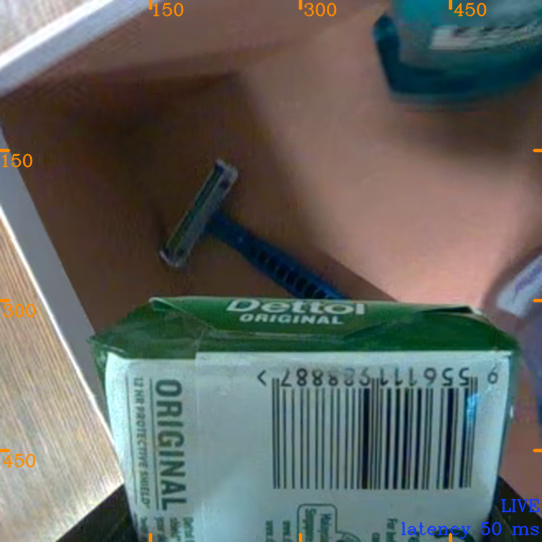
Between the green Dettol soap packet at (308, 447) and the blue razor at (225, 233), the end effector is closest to the green Dettol soap packet.
